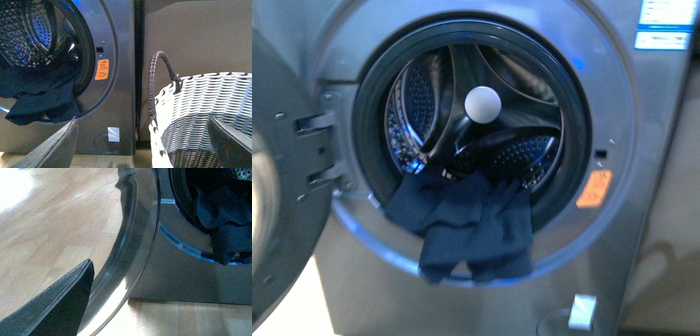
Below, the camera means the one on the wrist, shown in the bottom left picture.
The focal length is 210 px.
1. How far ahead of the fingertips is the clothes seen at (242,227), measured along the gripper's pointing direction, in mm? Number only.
349
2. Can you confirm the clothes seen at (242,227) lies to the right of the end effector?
yes
